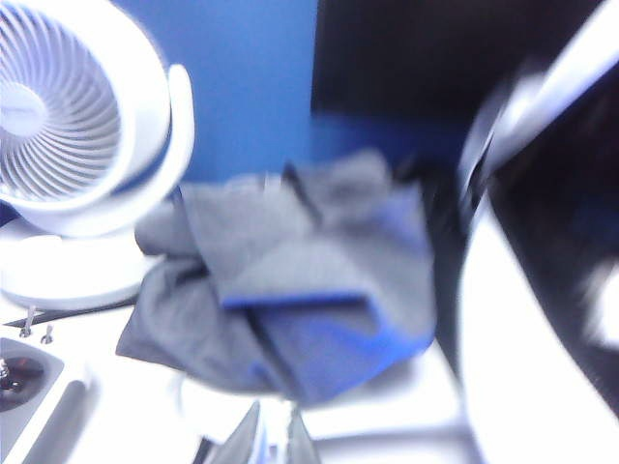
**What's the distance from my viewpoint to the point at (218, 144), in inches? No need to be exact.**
27 inches

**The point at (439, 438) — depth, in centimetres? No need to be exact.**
34 centimetres

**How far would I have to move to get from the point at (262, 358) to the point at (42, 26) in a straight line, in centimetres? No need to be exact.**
33 centimetres

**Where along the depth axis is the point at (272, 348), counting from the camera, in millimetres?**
288 millimetres

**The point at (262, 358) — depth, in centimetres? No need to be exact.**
28 centimetres

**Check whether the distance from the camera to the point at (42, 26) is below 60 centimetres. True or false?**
true

